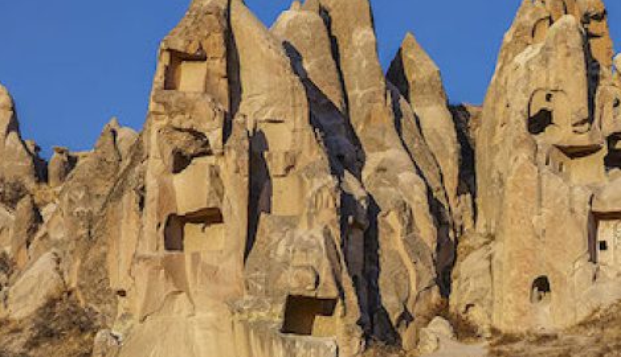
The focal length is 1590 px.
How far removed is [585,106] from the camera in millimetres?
49750

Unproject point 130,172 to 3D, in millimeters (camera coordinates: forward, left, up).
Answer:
(48705, 5483, 186)

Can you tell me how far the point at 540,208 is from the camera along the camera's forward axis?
46787 mm

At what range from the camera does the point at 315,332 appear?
146 feet

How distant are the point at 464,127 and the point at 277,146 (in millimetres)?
11608

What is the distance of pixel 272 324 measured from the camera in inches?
1707

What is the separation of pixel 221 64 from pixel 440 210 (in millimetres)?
8913

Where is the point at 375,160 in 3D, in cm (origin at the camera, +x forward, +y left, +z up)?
(5043, -206, 57)

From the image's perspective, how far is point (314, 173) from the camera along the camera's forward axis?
45.8 metres

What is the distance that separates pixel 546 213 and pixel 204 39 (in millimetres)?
11375

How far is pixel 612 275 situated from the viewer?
46375 millimetres

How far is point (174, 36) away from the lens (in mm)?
47251

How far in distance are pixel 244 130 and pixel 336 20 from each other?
412 inches

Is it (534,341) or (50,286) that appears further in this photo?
(50,286)

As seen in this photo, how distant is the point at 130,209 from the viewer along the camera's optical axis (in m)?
46.6

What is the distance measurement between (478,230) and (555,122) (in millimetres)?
4567

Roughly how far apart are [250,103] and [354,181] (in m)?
3.92

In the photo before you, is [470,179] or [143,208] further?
[470,179]

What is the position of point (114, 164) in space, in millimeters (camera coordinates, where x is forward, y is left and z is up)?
(56520, 6923, 497)

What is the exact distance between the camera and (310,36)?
52.5m
